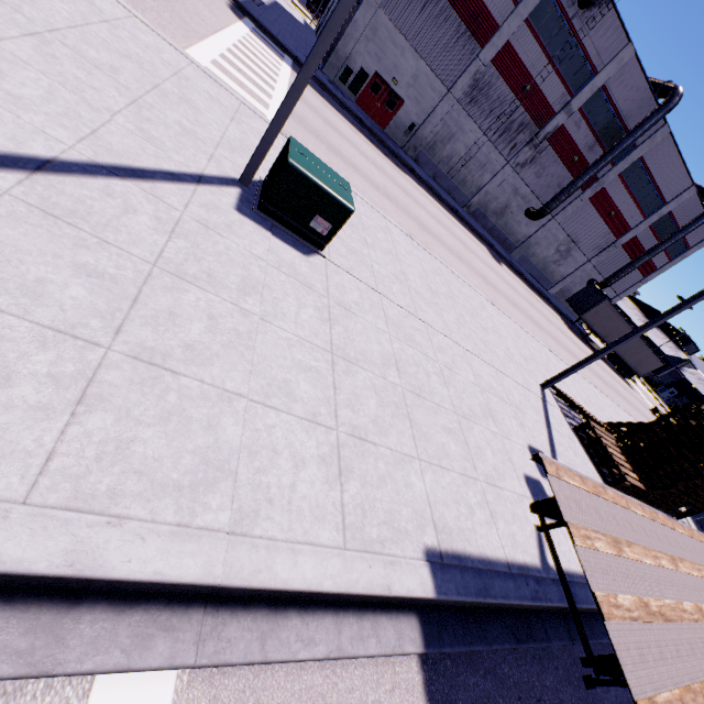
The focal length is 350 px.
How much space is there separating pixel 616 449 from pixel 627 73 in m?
31.0

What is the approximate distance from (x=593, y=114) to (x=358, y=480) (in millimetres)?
37201

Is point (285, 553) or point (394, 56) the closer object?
point (285, 553)

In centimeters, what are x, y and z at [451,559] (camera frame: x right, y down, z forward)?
(115, 240, 407)

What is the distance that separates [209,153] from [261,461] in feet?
18.2

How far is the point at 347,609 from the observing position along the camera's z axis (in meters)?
3.11

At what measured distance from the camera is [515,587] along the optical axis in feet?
14.7

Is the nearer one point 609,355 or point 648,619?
point 648,619

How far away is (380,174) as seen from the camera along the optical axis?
668 inches

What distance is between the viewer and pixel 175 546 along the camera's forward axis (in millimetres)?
2357

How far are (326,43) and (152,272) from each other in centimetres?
411

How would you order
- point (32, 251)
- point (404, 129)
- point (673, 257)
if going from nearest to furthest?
1. point (32, 251)
2. point (404, 129)
3. point (673, 257)

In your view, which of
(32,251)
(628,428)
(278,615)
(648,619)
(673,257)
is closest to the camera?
(278,615)

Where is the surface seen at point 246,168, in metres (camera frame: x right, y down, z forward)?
(-1.80, -3.13, 6.02)

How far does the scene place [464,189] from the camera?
103 ft

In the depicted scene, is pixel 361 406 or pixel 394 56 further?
pixel 394 56

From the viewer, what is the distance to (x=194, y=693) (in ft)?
7.30

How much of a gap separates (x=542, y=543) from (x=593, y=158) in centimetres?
3656

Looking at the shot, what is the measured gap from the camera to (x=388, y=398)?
206 inches

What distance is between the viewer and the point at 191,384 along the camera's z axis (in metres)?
3.20

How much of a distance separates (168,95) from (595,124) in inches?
1382

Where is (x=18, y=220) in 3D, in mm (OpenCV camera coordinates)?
(-2882, -1135, 3039)

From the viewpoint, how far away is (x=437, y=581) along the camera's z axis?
12.1 ft
